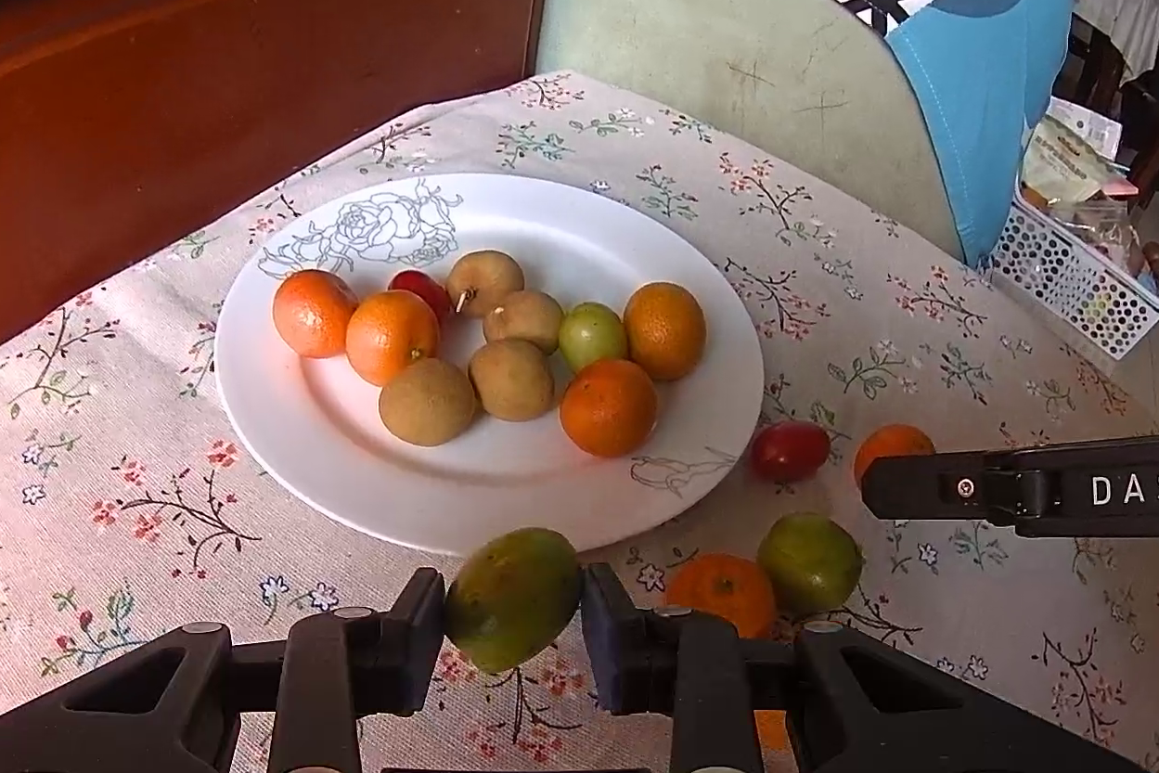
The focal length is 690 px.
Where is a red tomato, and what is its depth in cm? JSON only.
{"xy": [787, 450], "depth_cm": 22.4}
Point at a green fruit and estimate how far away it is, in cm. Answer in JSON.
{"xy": [514, 593], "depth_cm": 14.4}
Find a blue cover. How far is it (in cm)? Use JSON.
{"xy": [983, 48], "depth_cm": 26.2}
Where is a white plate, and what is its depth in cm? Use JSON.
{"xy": [308, 417], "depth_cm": 21.8}
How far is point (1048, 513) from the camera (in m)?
0.12
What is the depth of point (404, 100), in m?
0.37
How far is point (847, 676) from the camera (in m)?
0.08
